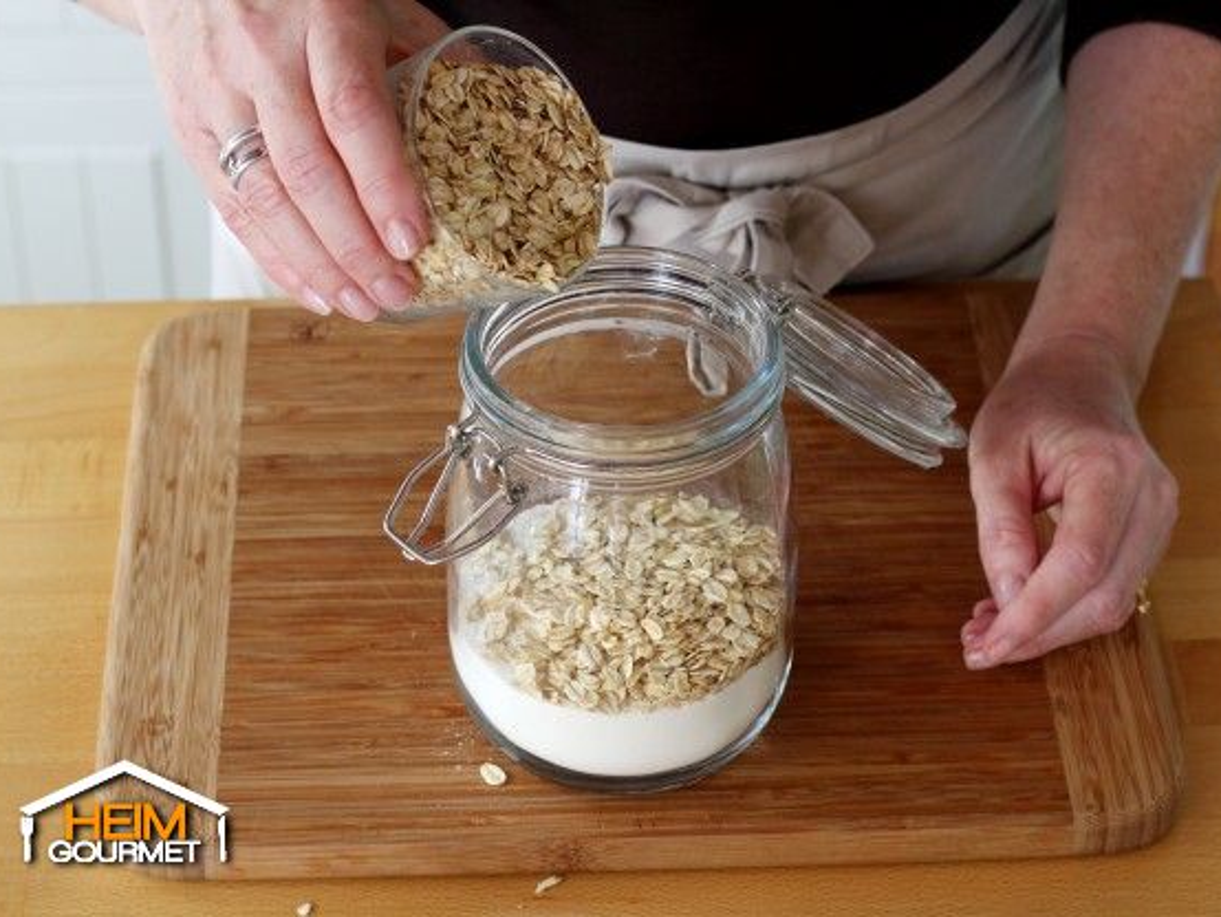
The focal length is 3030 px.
length of the glass jar at (640, 508) ... 17.2 centimeters
the metal wire clasp at (439, 492) width across ... 3.4 centimeters
estimated width of the glass jar at (640, 508) ... 12.1 centimeters
the jar glass lid at (860, 378) depth ... 104.3 centimeters
